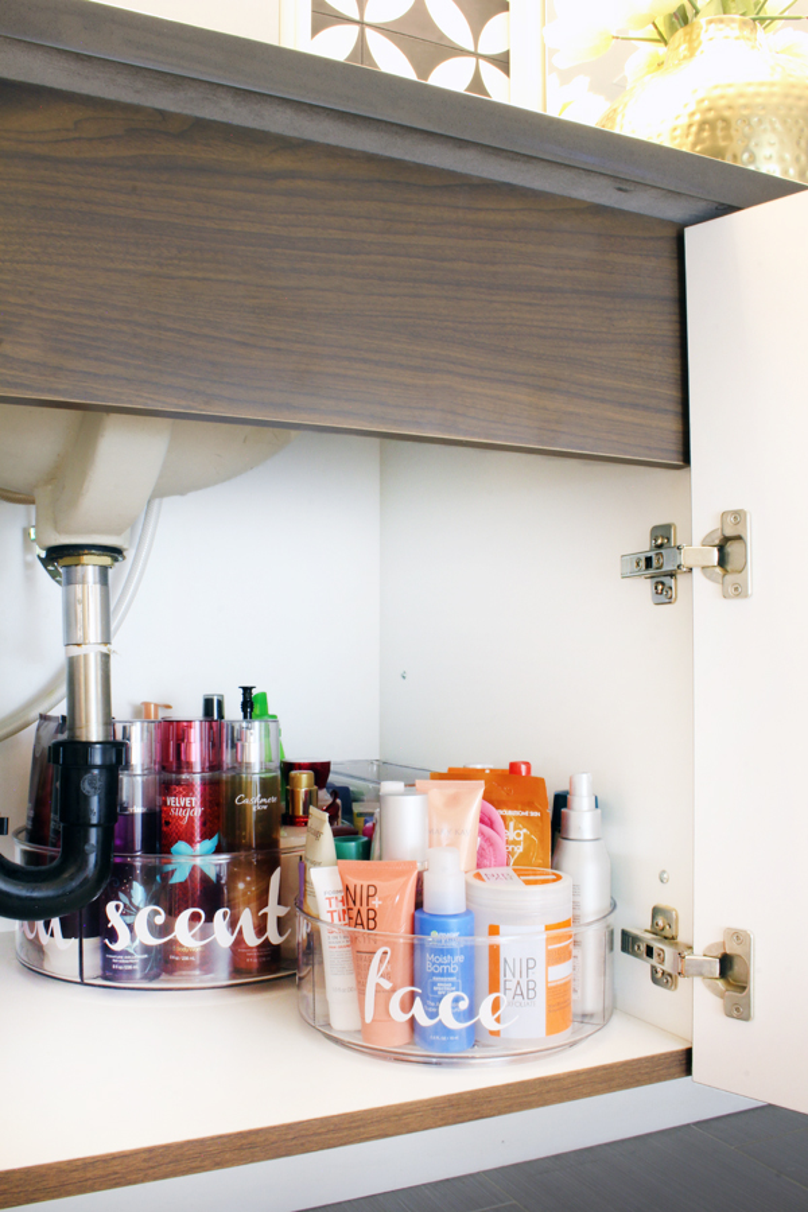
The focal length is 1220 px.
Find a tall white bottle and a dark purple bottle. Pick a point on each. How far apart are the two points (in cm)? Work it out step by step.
Tall white bottle: at (587, 898), depth ≈ 90.9 cm
Dark purple bottle: at (132, 859), depth ≈ 94.9 cm
Offset across the image ≈ 34.9 cm
Depth offset = 94.9 − 90.9 = 4.0 cm
Distance = √(offset across the image² + depth offset²) = √(34.9² + 4.0²) = 35.1 cm
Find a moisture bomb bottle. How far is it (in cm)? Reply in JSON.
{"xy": [446, 956], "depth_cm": 81.2}
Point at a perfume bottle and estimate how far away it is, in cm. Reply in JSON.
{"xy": [190, 843], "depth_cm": 95.8}
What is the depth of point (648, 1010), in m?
0.907
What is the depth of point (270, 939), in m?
0.968
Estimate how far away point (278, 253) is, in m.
0.765
